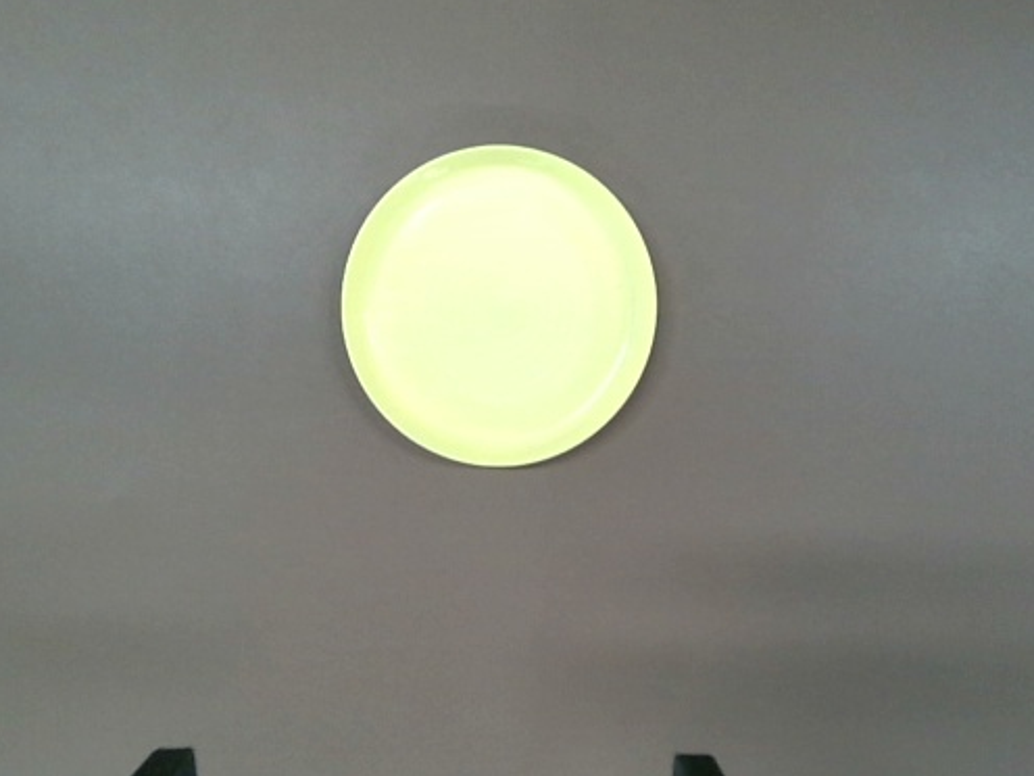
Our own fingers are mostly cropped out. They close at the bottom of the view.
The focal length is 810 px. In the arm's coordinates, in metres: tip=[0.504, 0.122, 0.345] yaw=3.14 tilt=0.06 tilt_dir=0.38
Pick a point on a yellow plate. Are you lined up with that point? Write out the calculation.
Yellow plate: pixel (499, 278)
Where the gripper would land: (503, 501)
Error right in the image ≈ 0.000 m
Error up in the image ≈ 0.135 m
Image right, in the arm's axes = (cos(yaw), sin(yaw)) = (cos(3.14), sin(3.14)) = (-1.000, 0.002)
Image up, in the arm's axes = (-sin(yaw), cos(yaw)) = (-0.002, -1.000)
Move = error right × image right + error up × image up = 0.000 × (-1.000, 0.002) + 0.135 × (-0.002, -1.000) = (0.000, -0.135) m
Target = tip + move = (0.504, 0.122) + (0.000, -0.135) = (0.504, -0.013) m
Distance to move = √(0.000² + (-0.135)²) = 0.135 m
Lined up (within 0.02 m)? 0.135 ≥ 0.02, so no
